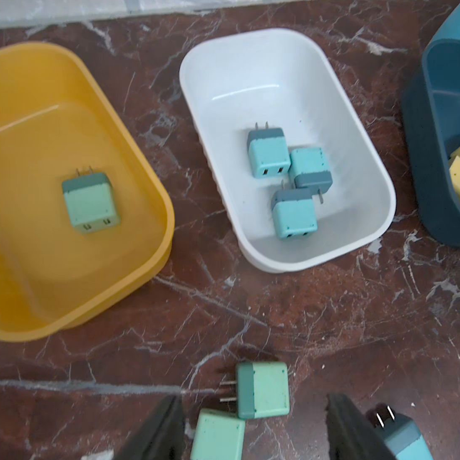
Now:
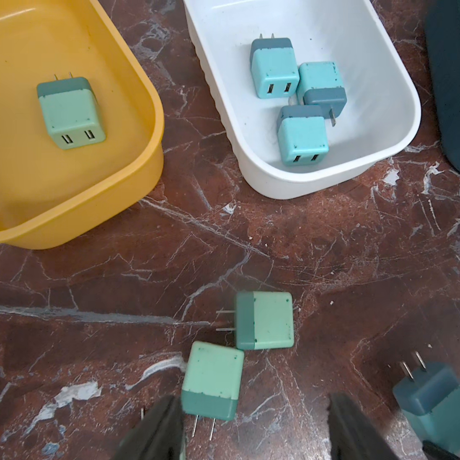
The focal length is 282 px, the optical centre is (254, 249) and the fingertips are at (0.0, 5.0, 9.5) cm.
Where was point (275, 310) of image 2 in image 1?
[272, 381]
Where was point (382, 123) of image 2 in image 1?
[363, 204]
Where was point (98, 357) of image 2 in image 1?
[114, 427]
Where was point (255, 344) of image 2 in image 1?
[255, 413]
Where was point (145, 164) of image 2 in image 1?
[160, 259]
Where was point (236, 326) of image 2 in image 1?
[237, 397]
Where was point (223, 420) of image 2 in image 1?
out of view
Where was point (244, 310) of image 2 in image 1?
[245, 382]
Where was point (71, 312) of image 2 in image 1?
[90, 384]
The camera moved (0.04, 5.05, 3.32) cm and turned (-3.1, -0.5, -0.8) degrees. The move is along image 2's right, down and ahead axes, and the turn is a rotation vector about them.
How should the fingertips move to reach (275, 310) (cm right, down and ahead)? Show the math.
Same point in image 1: (272, 381)
Lens distortion: small, but non-square pixels can throw off triangulation
Estimated depth ≈ 22.1 cm
Right of the camera ≈ 1.7 cm
Down from the camera ≈ 4.5 cm
From the fingertips = (right, down, depth) − fingertips = (1.7, 4.5, 22.1) − (0.0, 5.0, 9.5) = (1.7, -0.5, 12.6) cm
Between the fingers? no
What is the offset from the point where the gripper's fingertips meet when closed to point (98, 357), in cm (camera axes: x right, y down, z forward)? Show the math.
Same point in image 1: (114, 427)
Lens distortion: small, but non-square pixels can throw off triangulation
Estimated depth ≈ 22.1 cm
Right of the camera ≈ -12.2 cm
Down from the camera ≈ 8.0 cm
From the fingertips = (right, down, depth) − fingertips = (-12.2, 8.0, 22.1) − (0.0, 5.0, 9.5) = (-12.2, 3.0, 12.6) cm
Between the fingers? no
